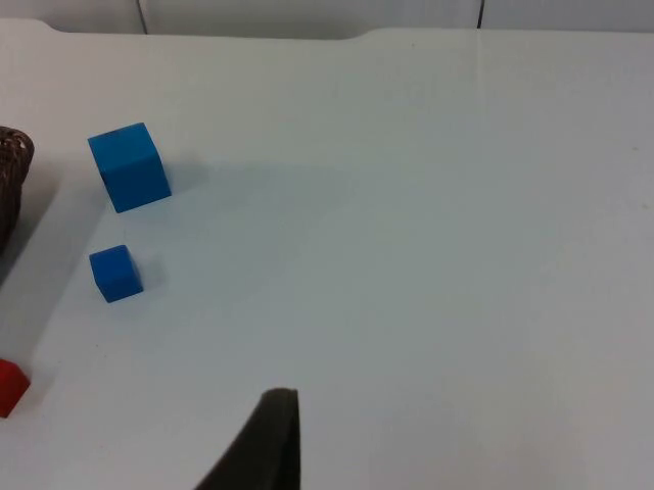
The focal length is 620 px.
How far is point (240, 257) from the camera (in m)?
0.51
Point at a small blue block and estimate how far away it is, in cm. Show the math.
Pixel: (117, 278)
Edges: (107, 249), (123, 297)
Apparent size = √((123 - 107)² + (297 - 249)²) = 51 px
Real size ≈ 3.9 cm
Distance from the camera = focal length × real size / apparent size = 620 × 3.9 / 51 = 47.4 cm
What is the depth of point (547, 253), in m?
0.50
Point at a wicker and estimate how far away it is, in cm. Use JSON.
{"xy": [16, 148], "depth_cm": 48.8}
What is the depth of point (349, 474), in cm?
38.9
